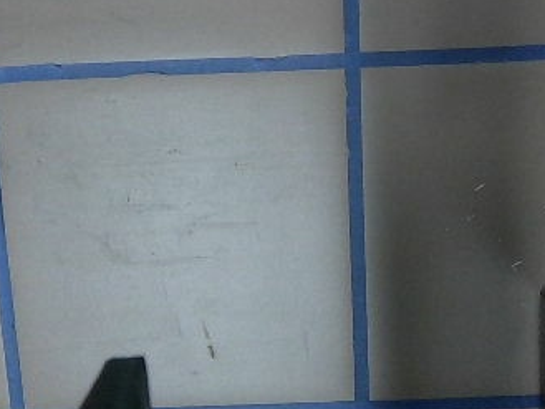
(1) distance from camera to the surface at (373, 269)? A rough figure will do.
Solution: about 20 inches
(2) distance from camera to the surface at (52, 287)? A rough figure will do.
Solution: about 20 inches
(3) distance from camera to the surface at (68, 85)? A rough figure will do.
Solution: about 20 inches
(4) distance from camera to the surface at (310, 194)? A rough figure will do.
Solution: about 20 inches
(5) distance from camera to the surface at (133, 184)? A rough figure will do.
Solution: about 20 inches
